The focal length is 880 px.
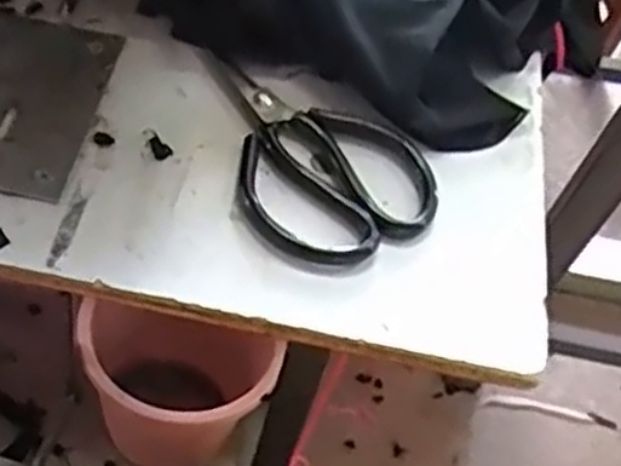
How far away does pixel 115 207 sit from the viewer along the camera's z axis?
18.29 inches

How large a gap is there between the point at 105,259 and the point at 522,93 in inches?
11.02

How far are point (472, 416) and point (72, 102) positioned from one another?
0.86 metres

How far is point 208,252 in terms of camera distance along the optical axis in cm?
45.4

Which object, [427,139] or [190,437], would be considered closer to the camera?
[427,139]

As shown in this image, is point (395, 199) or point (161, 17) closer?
point (395, 199)

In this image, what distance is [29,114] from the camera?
1.634 ft

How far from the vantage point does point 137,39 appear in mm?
554

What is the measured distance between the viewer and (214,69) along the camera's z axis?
1.811 feet

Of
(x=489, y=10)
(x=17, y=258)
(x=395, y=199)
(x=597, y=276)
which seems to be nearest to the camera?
(x=17, y=258)

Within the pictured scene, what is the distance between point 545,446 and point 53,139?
2.996 feet

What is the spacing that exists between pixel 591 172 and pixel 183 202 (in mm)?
549

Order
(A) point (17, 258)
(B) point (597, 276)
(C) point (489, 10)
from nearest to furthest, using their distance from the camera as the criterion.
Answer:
(A) point (17, 258), (C) point (489, 10), (B) point (597, 276)

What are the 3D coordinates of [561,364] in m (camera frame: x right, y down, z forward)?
(0.333, 0.183, 1.281)

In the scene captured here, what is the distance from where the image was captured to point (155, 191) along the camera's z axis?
0.48 m

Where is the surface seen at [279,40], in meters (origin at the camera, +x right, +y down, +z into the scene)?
(-0.021, -0.115, 0.547)

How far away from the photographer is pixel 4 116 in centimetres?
49.1

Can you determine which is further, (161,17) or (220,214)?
(161,17)

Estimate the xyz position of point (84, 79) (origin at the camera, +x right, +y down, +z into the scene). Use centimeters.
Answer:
(-13.6, -9.3, 52.1)

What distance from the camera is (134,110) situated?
0.51 meters

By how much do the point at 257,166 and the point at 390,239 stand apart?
3.26 inches

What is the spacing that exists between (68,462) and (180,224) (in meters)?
0.70

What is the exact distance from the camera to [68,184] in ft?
1.53
